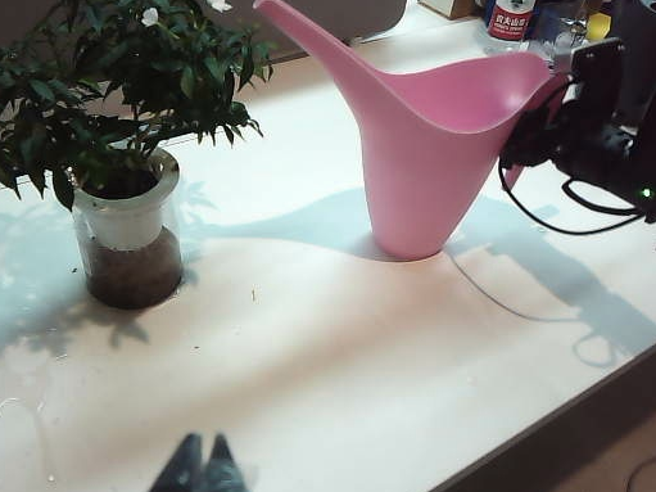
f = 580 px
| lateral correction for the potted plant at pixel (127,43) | Left |
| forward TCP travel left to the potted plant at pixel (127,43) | 13.8 inches |
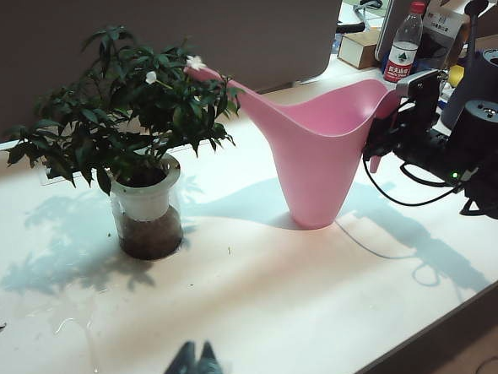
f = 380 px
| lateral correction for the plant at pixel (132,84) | Left |
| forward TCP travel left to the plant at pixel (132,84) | 14.0 inches |
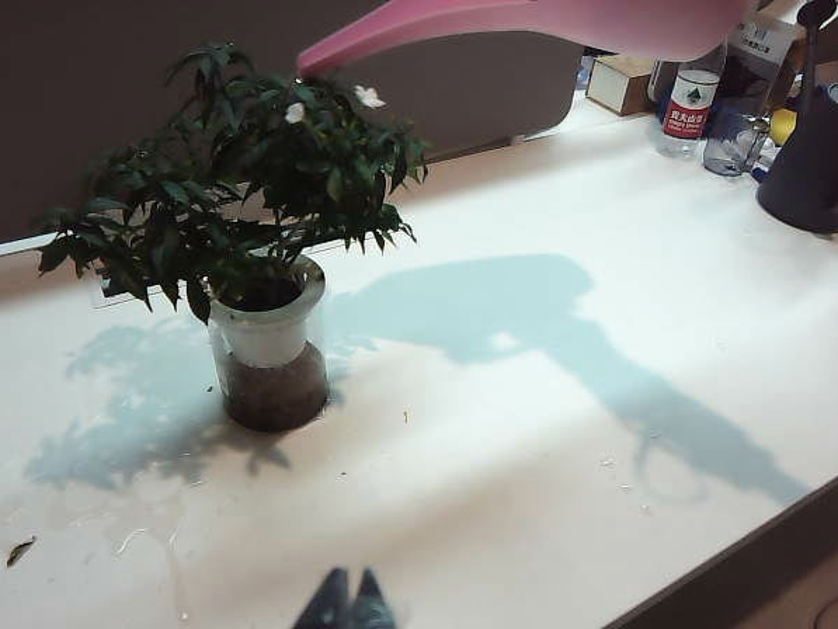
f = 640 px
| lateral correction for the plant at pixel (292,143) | Left |
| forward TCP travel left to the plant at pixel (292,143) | 13.7 inches |
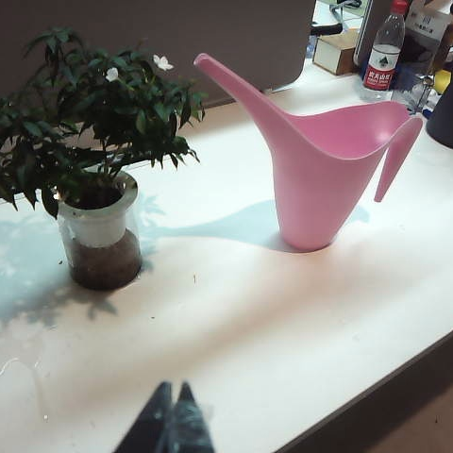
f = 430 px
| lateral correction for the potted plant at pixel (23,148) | Left |
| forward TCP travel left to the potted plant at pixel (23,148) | 12.5 inches |
